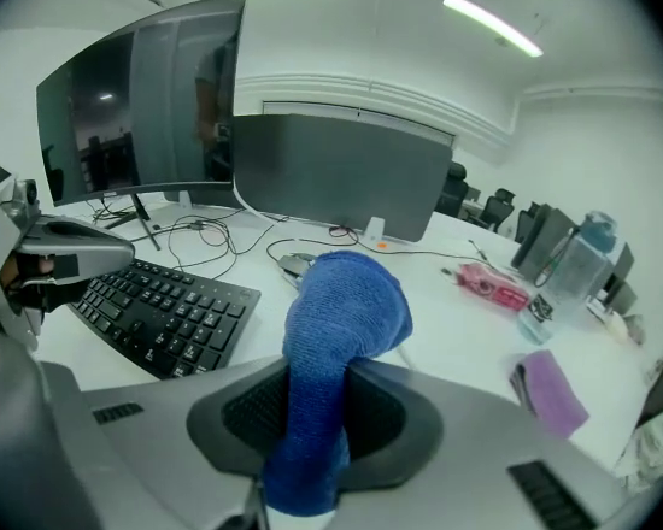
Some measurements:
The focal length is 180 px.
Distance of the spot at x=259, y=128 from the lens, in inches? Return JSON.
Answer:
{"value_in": 13.0}
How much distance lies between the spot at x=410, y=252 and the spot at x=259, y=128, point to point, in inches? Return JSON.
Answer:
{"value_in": 17.9}
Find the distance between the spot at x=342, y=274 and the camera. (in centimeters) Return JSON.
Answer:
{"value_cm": 11.2}
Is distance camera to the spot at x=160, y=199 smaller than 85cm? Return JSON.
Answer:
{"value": true}
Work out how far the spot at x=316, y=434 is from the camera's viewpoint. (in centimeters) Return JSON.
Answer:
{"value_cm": 8.4}
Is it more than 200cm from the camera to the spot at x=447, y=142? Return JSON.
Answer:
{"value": true}
